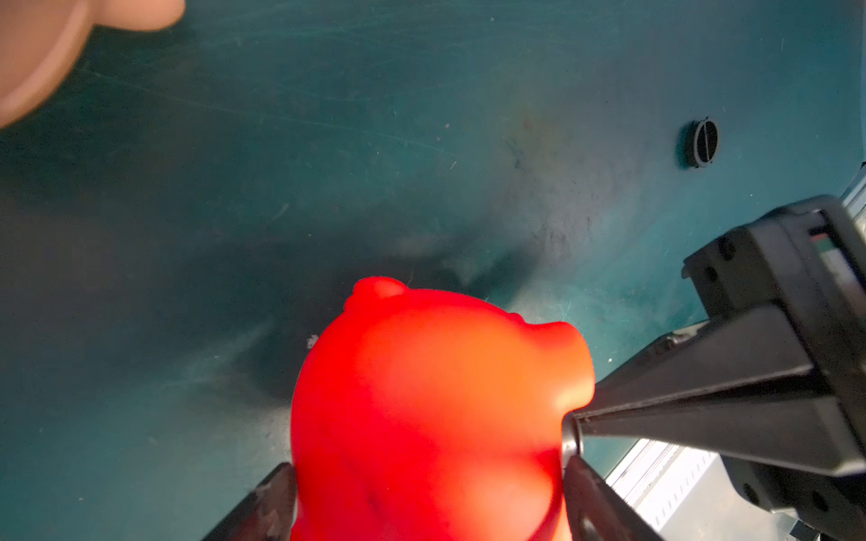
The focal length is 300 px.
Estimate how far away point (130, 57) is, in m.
0.106
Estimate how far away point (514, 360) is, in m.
0.096
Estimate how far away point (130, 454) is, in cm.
12.8
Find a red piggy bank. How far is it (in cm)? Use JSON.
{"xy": [437, 391], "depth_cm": 9.0}
